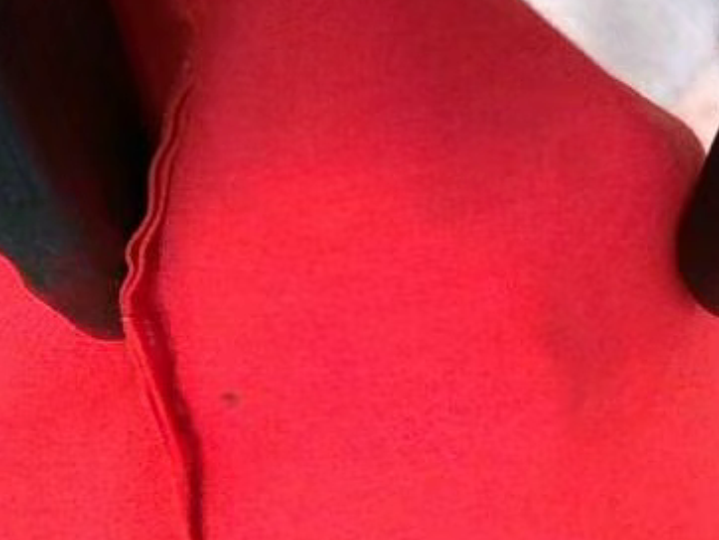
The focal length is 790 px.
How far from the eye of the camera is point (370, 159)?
0.247ft

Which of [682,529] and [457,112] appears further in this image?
[682,529]

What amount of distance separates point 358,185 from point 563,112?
25mm

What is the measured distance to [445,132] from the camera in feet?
0.254

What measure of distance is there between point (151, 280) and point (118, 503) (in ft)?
0.137

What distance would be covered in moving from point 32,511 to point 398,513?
5.4 centimetres

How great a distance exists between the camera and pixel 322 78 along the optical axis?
0.075 metres

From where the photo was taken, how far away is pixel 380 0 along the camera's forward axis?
76 millimetres

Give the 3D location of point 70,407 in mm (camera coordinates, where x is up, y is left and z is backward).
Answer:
(-17, 36, -98)

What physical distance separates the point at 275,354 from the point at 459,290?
0.063 ft

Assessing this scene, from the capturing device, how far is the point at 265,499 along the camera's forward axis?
85 mm

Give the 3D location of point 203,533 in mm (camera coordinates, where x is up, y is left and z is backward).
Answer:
(-30, 18, -88)

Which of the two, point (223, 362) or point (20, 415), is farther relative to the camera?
point (20, 415)

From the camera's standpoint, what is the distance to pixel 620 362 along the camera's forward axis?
87 mm

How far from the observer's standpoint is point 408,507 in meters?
0.083

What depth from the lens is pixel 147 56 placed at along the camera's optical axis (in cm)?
7.4

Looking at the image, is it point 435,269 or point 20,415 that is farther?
point 20,415

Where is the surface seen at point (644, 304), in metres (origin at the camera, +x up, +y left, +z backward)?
(-0.004, -0.033, -0.089)

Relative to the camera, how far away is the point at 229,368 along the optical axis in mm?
78

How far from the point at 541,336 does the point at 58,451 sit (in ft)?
0.211
